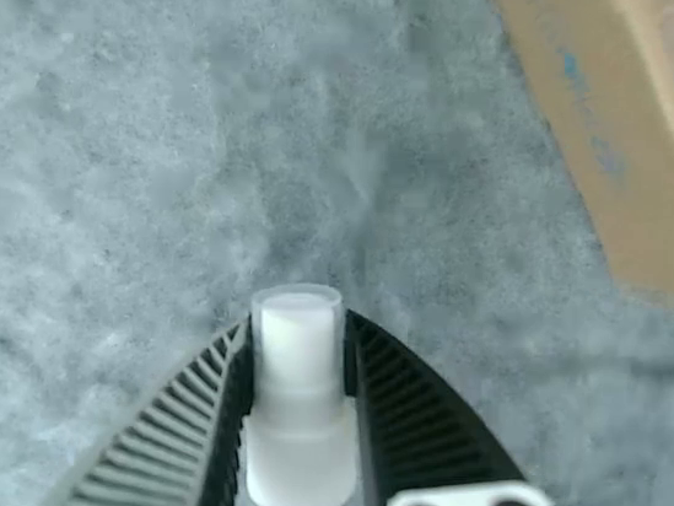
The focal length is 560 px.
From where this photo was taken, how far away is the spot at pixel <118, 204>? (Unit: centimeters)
Depth: 15.2 cm.
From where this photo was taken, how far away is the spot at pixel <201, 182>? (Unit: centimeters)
Depth: 15.2 cm.
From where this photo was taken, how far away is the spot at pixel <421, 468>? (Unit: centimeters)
Depth: 8.5 cm.
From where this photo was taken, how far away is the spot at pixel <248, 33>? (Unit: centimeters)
Depth: 14.9 cm.
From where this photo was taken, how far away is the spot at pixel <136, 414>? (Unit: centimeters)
Depth: 9.6 cm.
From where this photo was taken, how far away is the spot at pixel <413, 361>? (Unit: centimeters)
Depth: 11.5 cm.
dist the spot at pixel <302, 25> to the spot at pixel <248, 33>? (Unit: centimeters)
roughly 1.4 cm
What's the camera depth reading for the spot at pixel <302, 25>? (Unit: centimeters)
The spot at pixel <302, 25> sits about 14.9 cm away.
